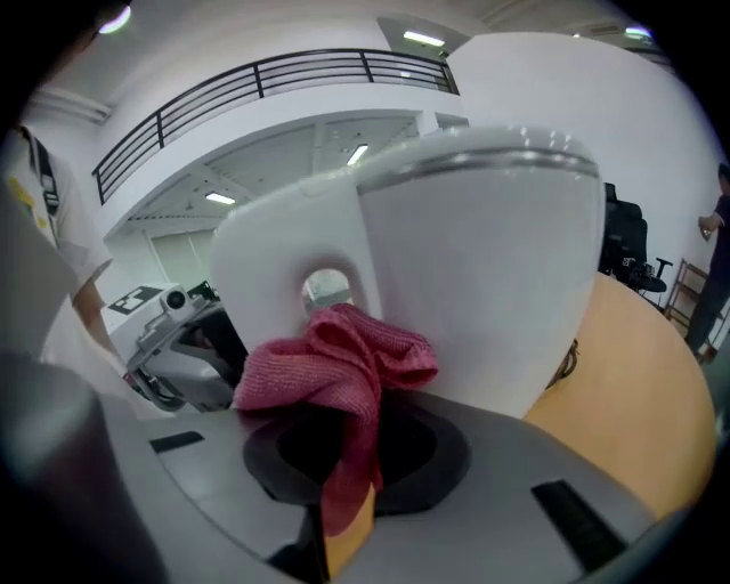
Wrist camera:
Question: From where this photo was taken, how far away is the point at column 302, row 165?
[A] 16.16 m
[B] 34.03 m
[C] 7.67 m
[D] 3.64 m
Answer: [D] 3.64 m

